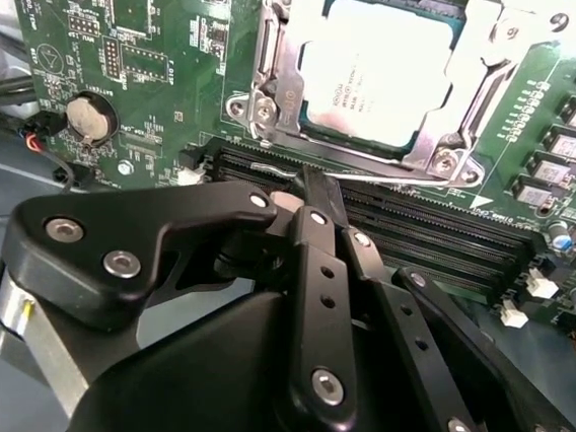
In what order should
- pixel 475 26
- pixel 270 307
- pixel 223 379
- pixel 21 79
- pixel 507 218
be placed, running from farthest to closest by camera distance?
pixel 21 79 → pixel 507 218 → pixel 475 26 → pixel 270 307 → pixel 223 379

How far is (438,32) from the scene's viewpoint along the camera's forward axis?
0.122 meters

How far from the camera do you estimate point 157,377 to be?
2.41 inches

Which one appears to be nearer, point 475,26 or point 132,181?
point 475,26

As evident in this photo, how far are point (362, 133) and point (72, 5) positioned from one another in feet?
0.401

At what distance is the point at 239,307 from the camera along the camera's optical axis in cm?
8.3

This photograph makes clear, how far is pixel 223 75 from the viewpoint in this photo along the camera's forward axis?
0.510 feet

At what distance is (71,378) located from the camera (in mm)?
66

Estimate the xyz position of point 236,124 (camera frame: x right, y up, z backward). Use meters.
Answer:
(-0.021, 0.038, -0.167)

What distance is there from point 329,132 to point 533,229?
92mm

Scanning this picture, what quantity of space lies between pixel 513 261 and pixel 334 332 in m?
0.125

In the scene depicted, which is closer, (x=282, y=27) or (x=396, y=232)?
(x=282, y=27)

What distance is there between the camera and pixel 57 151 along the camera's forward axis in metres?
0.201

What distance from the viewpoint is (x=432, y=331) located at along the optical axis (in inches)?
4.35

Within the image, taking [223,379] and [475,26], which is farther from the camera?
[475,26]

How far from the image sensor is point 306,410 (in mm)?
60

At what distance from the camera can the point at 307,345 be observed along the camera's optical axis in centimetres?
7.0

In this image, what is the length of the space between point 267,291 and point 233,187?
36 millimetres

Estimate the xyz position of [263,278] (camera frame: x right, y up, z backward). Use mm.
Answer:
(-7, -18, -114)

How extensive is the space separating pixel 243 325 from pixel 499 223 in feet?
0.425

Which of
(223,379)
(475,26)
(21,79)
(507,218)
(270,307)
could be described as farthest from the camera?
(21,79)

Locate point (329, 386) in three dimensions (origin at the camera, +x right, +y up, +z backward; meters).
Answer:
(0.007, -0.028, -0.065)
